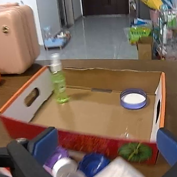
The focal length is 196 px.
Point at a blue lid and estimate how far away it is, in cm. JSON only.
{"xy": [93, 162], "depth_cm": 31.9}
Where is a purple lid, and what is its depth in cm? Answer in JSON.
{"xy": [133, 98], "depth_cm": 48.6}
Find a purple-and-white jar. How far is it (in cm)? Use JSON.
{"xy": [62, 165], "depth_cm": 29.3}
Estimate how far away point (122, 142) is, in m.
0.30
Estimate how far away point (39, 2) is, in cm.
265.8
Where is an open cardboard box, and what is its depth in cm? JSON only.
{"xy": [13, 107], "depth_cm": 40.3}
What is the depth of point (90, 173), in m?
0.30
